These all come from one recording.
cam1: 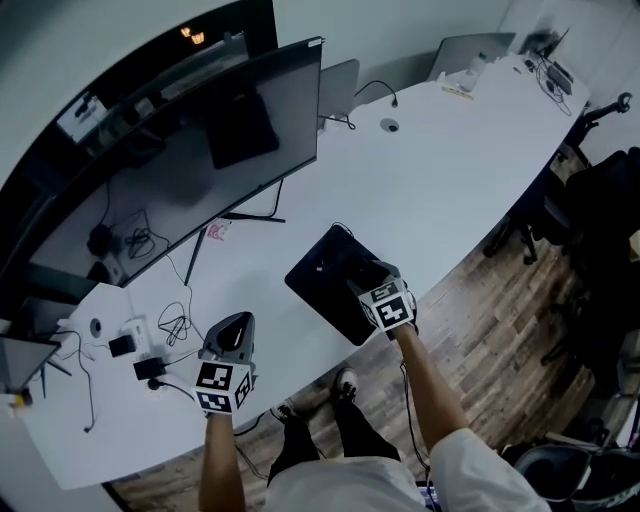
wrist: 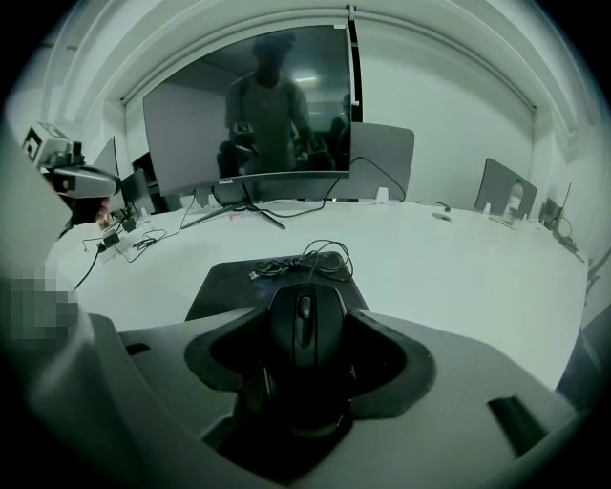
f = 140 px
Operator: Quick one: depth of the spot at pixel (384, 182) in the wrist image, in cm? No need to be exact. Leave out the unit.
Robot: 42
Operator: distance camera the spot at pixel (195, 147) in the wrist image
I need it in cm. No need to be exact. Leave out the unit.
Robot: 29
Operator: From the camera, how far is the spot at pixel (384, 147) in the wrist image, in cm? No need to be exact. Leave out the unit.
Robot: 36
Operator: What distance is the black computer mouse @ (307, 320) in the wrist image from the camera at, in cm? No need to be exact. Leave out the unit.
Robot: 10
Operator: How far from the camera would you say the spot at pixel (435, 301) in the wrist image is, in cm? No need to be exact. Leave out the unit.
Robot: 14
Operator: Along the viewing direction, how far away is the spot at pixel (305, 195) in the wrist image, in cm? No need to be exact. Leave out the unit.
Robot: 47
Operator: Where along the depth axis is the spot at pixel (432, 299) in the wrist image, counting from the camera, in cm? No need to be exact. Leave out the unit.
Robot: 14
